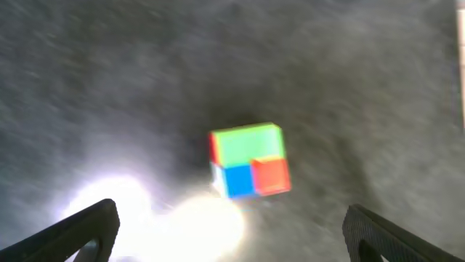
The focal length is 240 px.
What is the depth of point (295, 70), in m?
0.248
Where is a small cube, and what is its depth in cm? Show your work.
Position in the image: (250, 160)
Edge pixels: (243, 126), (254, 194)
Span in pixels = √((254 − 243)² + (194 − 126)²) = 69 px
True span ≈ 5.5 cm
Distance = focal length × true span ÷ span in pixels = 240 × 5.5 ÷ 69 = 19.1 cm
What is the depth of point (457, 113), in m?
0.281
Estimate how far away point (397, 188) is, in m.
0.265
